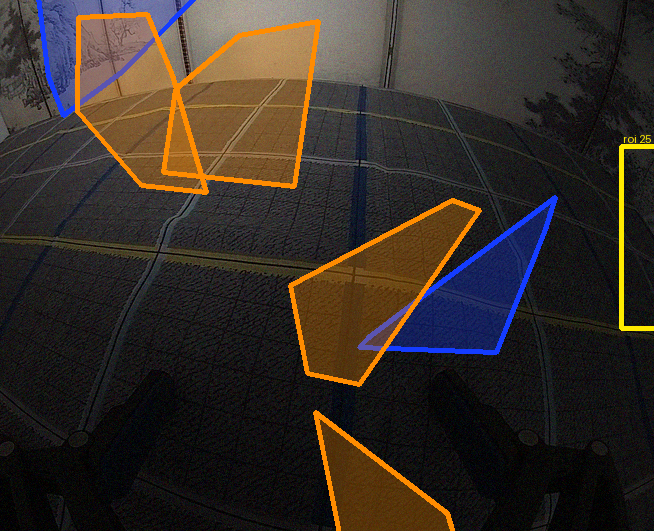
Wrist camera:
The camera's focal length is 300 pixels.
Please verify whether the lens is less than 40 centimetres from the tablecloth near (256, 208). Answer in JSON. {"estimate": true}
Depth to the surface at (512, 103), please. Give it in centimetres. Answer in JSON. {"estimate_cm": 50.9}
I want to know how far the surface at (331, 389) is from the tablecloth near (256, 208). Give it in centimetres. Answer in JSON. {"estimate_cm": 11.3}
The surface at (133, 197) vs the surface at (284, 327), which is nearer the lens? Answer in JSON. {"estimate": "surface at (284, 327)"}
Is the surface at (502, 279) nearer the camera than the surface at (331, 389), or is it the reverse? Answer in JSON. {"estimate": "surface at (331, 389)"}
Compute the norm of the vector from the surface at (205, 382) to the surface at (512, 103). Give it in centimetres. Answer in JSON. {"estimate_cm": 73.7}
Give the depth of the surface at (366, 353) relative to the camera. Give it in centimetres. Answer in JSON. {"estimate_cm": 12.0}
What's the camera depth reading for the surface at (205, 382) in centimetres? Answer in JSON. {"estimate_cm": 10.7}
